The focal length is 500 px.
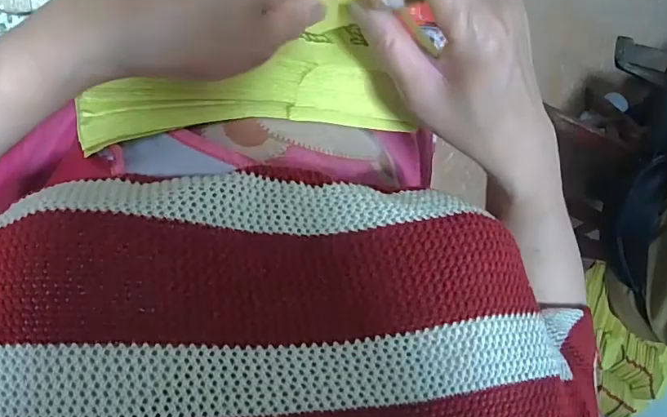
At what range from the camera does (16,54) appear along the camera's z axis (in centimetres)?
16.1

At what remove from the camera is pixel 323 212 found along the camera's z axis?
227mm

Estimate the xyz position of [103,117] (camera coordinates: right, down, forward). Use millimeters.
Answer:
(-113, -46, 227)

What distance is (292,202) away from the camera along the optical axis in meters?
0.22

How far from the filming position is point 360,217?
228 mm

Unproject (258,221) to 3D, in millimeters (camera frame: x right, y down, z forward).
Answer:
(-32, 6, 212)

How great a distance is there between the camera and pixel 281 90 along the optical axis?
0.26m

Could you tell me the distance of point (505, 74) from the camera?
0.22 meters

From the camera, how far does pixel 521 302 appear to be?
225 mm

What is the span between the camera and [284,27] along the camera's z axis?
0.720 ft

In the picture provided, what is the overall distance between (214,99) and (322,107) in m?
0.06

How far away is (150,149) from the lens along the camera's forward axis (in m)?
0.25

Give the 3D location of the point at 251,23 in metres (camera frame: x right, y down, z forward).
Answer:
(-0.031, -0.077, 0.197)
